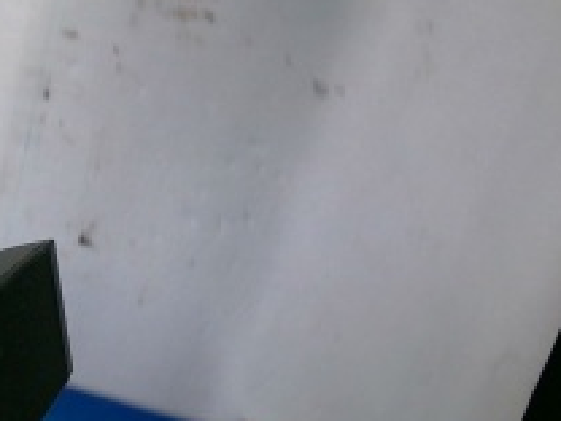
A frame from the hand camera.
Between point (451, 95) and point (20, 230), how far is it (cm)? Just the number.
23.2
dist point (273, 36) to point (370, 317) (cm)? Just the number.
15.2
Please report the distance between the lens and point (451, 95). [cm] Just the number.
29.5
